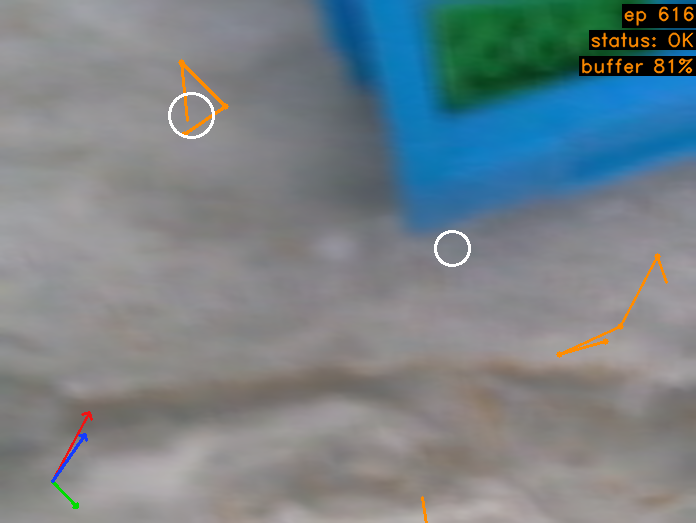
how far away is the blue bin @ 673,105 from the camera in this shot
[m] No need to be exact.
0.23 m
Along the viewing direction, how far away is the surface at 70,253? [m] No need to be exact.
0.28 m
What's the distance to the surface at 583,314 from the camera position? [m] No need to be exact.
0.26 m
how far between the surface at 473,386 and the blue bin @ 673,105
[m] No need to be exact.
0.09 m
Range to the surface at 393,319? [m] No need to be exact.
0.27 m
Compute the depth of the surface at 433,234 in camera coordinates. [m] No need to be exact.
0.27 m
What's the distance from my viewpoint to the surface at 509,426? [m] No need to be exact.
0.25 m
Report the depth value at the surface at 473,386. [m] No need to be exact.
0.26 m
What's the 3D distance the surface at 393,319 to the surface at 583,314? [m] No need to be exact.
0.05 m
